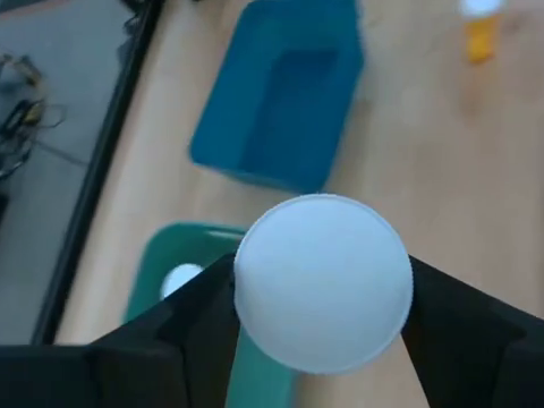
In this photo, of the surface at column 118, row 390 and the surface at column 472, row 178, the one closer to the camera is the surface at column 118, row 390.
Depth comparison of the surface at column 52, row 325 and the surface at column 397, row 245: the farther is the surface at column 52, row 325.
By my estimate, the surface at column 158, row 94 is 503 millimeters from the camera.
From where the picture was taken, the surface at column 124, row 197 is about 469 millimeters away.
The distance between the lens and the surface at column 33, row 68 is 2492 millimeters.
